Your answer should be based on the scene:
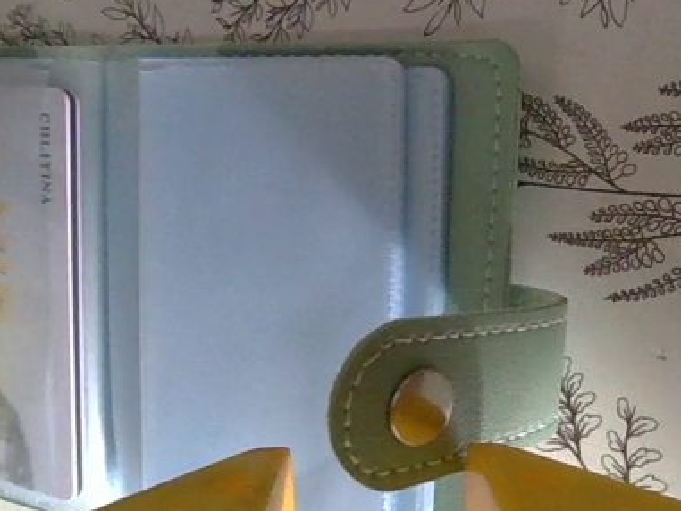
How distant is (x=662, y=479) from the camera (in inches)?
4.62

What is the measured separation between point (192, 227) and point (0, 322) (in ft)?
0.17

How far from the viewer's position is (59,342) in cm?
14.6

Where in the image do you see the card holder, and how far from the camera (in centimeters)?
(260,309), 13.0 centimeters

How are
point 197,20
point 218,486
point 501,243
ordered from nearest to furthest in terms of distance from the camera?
point 218,486
point 501,243
point 197,20

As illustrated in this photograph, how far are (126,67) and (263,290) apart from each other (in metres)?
0.05

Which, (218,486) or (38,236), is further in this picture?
(38,236)

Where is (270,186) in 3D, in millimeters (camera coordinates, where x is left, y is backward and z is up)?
(12, -126, 12)

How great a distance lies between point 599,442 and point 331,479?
48mm

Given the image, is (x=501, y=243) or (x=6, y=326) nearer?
(x=501, y=243)

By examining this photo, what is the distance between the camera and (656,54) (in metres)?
0.11

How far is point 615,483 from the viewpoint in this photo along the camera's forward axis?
7.7cm

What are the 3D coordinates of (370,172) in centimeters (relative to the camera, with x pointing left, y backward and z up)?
(-0.5, -11.8, 1.4)

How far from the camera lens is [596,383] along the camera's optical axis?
11.9cm

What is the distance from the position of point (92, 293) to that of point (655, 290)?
4.18 inches

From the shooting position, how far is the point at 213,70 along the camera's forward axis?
12.6 centimetres

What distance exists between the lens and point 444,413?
88 millimetres

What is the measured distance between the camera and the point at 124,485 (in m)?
0.15
